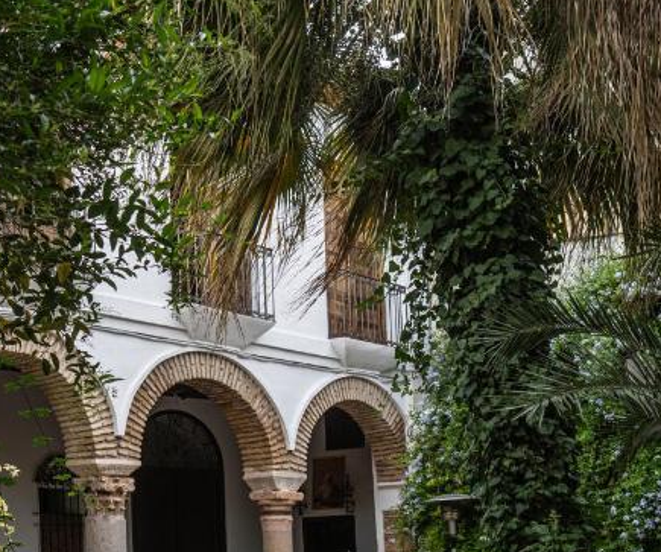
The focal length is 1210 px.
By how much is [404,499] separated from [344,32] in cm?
684

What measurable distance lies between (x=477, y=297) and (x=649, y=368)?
1645mm

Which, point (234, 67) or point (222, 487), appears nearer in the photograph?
point (234, 67)

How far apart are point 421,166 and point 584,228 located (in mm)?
1256

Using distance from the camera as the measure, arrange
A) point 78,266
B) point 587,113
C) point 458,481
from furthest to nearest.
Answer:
point 458,481
point 587,113
point 78,266

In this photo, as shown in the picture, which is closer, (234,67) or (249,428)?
(234,67)

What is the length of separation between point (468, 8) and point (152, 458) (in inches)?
455

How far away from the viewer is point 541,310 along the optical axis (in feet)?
17.4

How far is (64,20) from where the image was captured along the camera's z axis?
10.6 feet

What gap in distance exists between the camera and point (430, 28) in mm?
6107

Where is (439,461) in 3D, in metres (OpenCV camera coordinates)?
(1.08, 1.84, 11.96)

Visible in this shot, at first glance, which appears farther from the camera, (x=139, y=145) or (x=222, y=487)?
(x=222, y=487)

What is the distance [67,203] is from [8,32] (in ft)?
1.59

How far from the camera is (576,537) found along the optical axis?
5.85 m

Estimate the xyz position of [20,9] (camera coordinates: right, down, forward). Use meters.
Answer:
(-0.78, -0.66, 3.09)

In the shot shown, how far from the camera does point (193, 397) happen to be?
16931mm

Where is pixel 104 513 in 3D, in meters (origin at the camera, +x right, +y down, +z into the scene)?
(-2.28, 2.38, 11.97)

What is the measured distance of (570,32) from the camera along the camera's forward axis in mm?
5103

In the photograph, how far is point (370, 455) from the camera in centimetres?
1865

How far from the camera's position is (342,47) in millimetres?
6704

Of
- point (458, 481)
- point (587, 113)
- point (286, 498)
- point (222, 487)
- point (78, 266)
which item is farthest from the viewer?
point (222, 487)

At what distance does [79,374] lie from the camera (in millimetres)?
3647

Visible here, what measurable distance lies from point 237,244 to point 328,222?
73.4 inches
